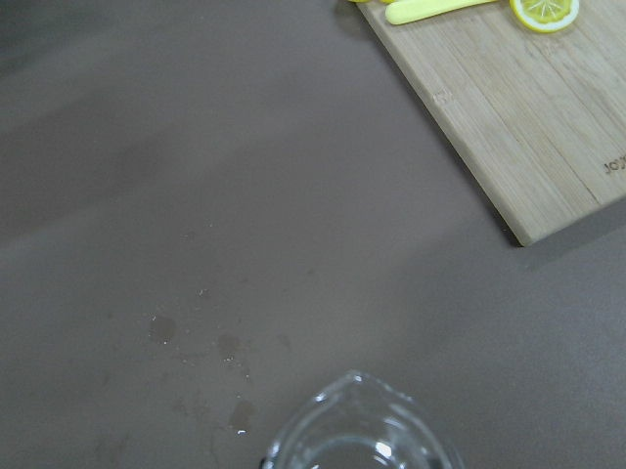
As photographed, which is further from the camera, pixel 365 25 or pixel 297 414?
pixel 365 25

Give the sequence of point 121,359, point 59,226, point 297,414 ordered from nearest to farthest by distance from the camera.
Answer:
point 297,414 < point 121,359 < point 59,226

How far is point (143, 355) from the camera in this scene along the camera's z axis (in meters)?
0.36

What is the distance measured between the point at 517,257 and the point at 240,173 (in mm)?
245

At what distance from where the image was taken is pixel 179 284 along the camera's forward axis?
37.6cm

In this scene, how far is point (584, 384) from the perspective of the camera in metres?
0.33

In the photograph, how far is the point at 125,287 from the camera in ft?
1.24

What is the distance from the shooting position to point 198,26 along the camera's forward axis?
1.522ft

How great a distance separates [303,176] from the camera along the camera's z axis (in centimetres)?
40.0

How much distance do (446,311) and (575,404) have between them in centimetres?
10.9

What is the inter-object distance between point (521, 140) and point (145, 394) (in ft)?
1.20

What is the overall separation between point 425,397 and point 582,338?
0.13 metres

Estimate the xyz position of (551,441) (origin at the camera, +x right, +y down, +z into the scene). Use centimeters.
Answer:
(16.8, 14.8, 31.9)

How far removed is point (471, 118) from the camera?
38.8cm

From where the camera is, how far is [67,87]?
1.482ft

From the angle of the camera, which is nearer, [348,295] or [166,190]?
[348,295]

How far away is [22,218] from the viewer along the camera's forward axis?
0.41m

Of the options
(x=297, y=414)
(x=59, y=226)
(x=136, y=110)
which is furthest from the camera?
(x=136, y=110)

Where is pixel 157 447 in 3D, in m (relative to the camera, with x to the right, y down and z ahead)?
(-0.117, 0.160, 0.337)

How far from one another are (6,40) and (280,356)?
0.44 meters

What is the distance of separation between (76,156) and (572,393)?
46.2cm

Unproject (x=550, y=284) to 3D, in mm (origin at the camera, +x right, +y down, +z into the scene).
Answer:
(185, 41, 354)

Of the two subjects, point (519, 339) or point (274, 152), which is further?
point (274, 152)
